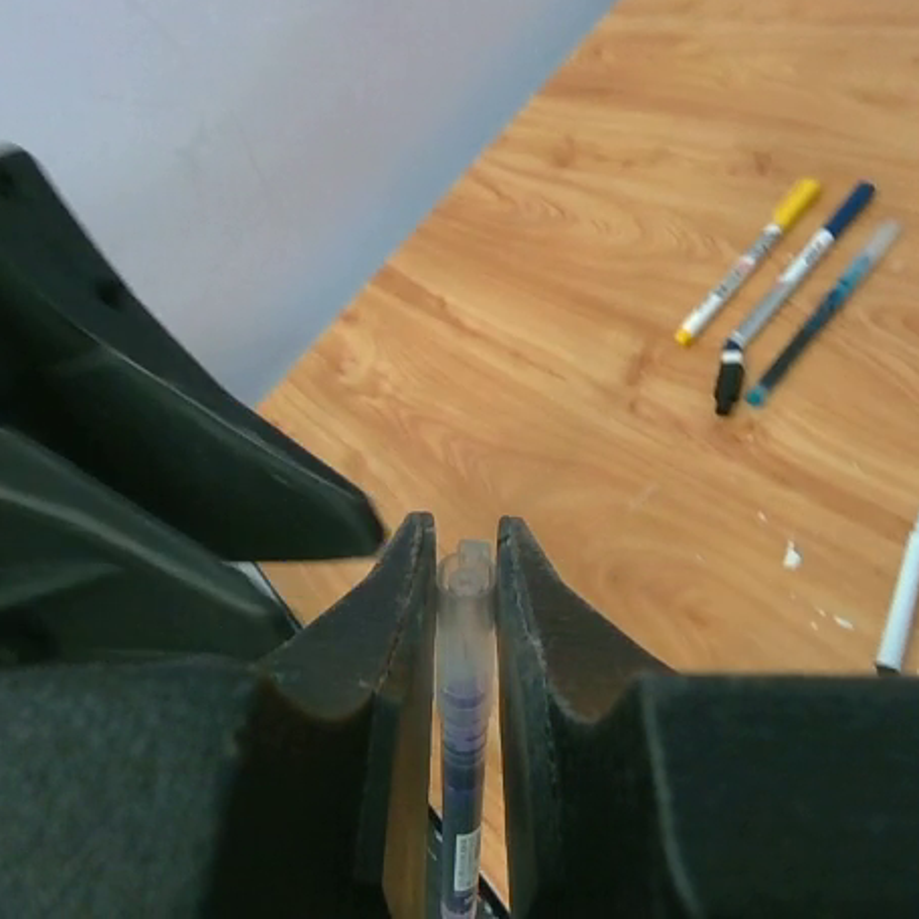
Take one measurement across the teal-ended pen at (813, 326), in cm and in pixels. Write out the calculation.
Real span ≈ 14.4 cm
Edges: (752, 405), (896, 222)
Span in the image = √((896 - 752)² + (405 - 222)²) = 233 px
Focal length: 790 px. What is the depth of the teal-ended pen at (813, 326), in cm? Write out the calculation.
Depth = focal length · real span / span in the image = 790 · 14.4 / 233 = 48.8 cm
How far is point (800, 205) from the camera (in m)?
0.511
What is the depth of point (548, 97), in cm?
75.4
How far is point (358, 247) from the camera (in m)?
0.796
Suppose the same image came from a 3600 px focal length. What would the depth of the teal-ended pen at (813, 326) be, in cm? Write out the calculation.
Depth = focal length · real span / span in the image = 3600 · 14.4 / 233 = 222.5 cm
